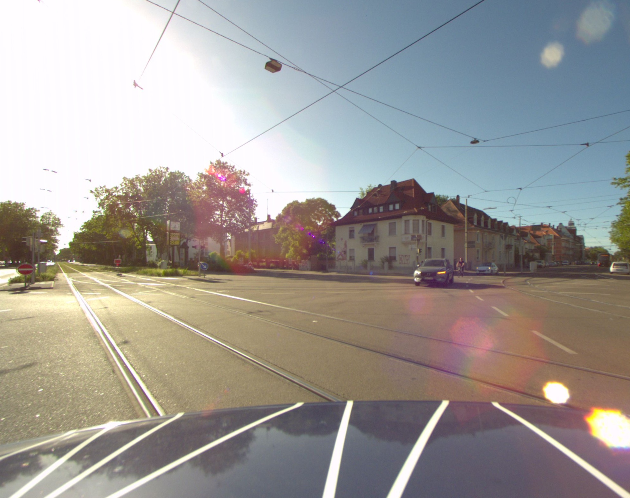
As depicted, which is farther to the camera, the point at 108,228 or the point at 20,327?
the point at 108,228

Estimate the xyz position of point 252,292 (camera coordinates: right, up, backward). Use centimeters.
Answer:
(-306, -225, -1500)

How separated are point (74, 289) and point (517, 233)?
288 ft

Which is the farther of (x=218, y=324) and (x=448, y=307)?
(x=448, y=307)

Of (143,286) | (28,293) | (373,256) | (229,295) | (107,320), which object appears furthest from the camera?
(373,256)

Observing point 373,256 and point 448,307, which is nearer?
point 448,307

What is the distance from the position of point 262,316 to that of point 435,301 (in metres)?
6.72

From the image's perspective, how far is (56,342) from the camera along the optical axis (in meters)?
6.48

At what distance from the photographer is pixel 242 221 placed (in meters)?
46.2

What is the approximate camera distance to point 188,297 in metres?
13.2

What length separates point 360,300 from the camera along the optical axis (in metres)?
11.2

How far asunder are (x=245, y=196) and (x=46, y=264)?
2263 cm

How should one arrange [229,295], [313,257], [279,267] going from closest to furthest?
[229,295], [313,257], [279,267]

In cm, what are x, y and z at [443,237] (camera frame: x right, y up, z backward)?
(1877, 165, -3883)

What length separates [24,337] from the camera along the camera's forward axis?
6.99 m

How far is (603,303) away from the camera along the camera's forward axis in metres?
9.54

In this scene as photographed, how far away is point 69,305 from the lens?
11613 mm

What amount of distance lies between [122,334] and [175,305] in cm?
411

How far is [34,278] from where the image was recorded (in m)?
21.7

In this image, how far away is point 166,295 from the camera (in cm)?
1441

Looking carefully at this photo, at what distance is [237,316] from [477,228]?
48.9 m

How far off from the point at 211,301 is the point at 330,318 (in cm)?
606

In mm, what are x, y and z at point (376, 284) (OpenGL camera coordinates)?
(4582, -2562, -19944)
